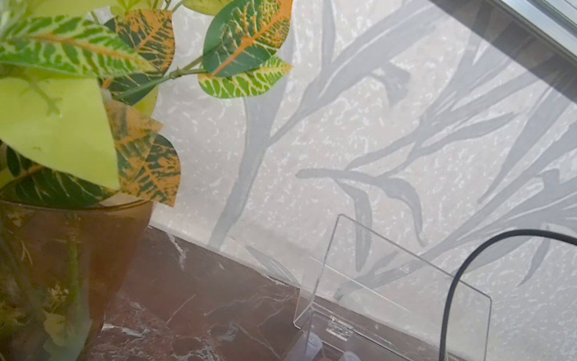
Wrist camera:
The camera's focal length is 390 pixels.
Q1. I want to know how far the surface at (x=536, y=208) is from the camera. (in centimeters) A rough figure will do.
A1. 57 centimeters

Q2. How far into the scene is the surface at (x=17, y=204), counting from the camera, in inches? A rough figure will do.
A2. 6 inches

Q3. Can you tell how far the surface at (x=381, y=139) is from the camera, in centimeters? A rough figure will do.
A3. 51 centimeters

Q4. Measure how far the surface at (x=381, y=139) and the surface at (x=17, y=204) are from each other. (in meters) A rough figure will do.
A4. 0.42 meters

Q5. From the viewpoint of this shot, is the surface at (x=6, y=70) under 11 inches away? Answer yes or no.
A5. Yes

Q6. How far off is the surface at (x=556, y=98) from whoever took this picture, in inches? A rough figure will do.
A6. 20 inches

